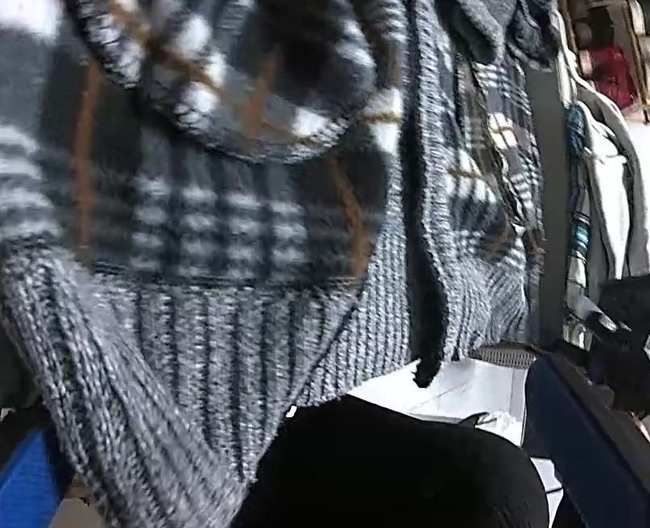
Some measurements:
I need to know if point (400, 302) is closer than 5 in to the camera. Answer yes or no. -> no
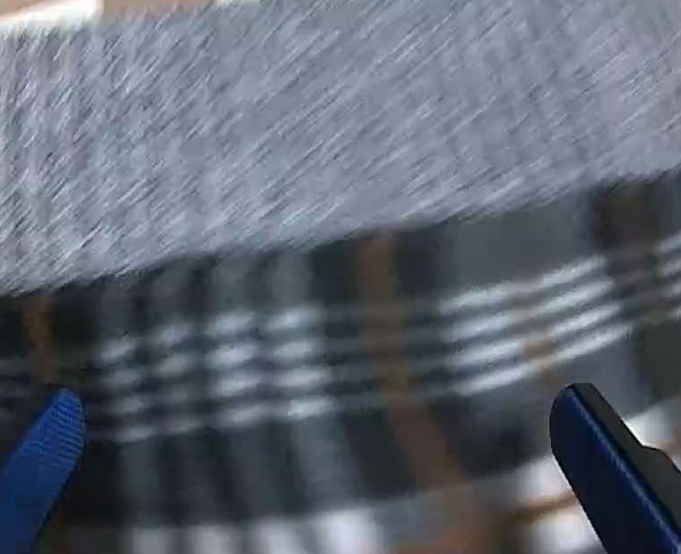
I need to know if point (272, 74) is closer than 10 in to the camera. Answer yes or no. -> yes
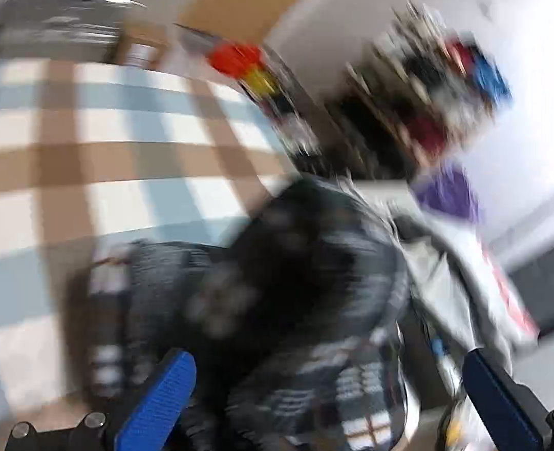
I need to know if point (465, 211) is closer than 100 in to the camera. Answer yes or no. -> yes
